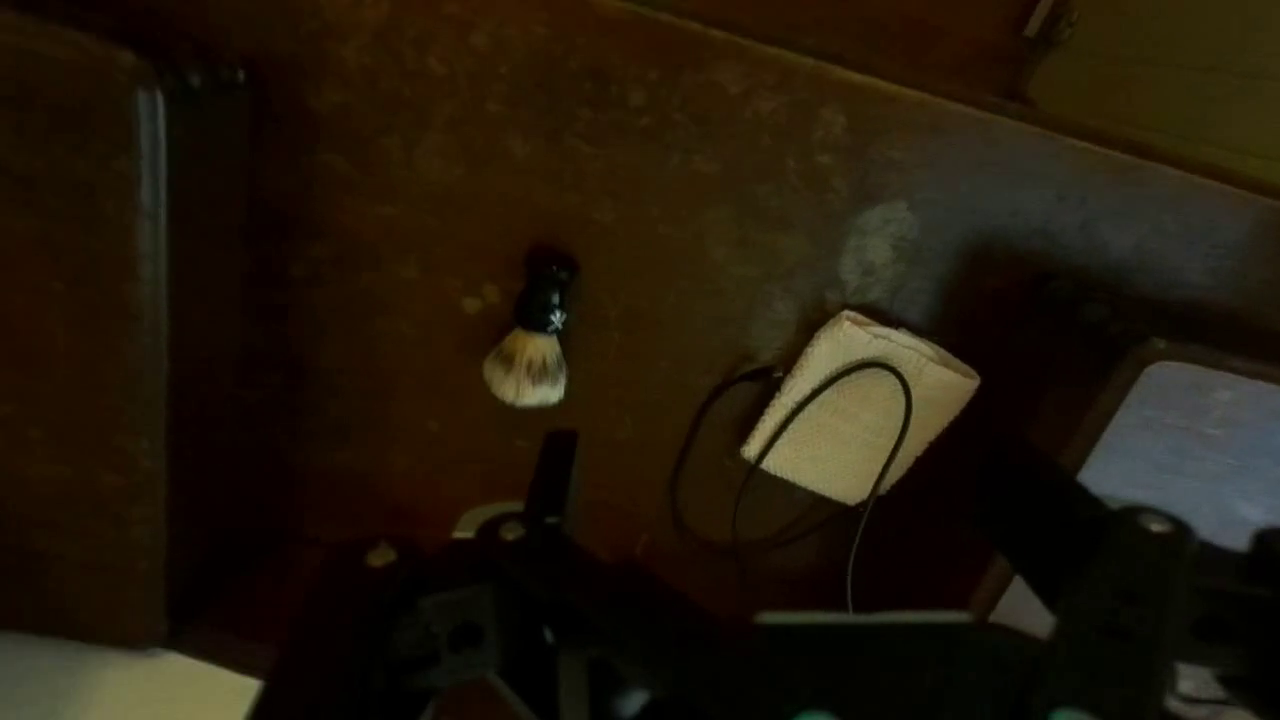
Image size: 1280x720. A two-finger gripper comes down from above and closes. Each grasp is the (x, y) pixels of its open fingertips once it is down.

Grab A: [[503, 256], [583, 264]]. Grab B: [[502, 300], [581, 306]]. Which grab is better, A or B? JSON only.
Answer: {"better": "B", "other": "slips"}

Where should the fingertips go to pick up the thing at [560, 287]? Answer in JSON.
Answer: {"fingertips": [[484, 325], [576, 332]]}

